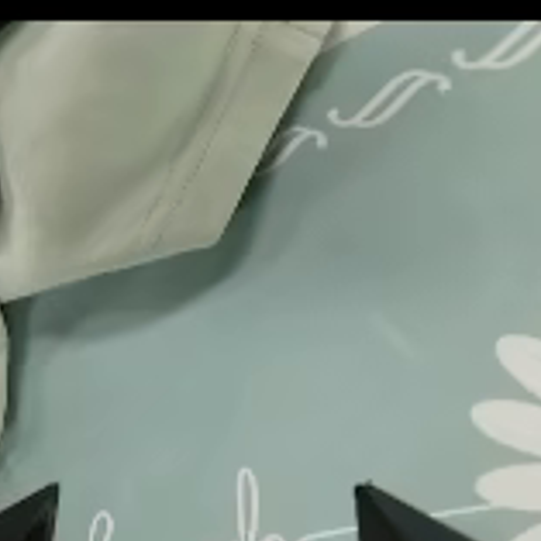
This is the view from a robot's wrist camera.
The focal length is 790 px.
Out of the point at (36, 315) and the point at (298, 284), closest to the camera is the point at (298, 284).
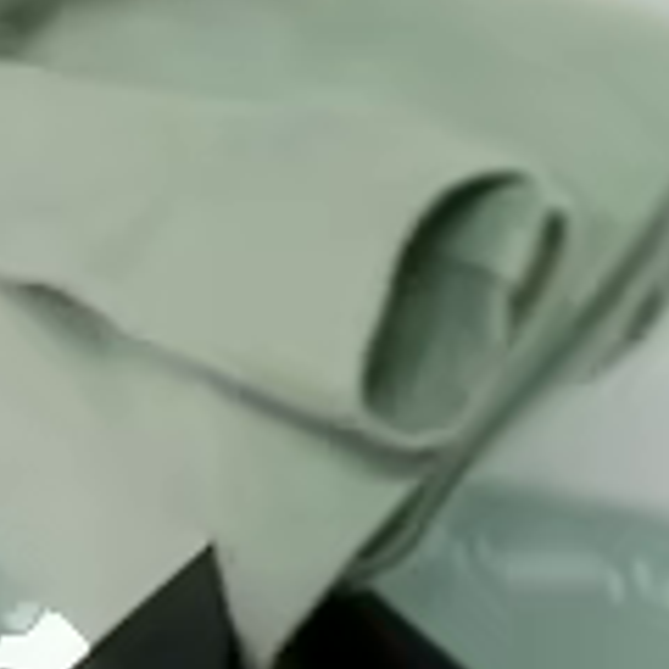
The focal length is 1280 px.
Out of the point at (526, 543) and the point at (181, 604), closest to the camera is the point at (181, 604).
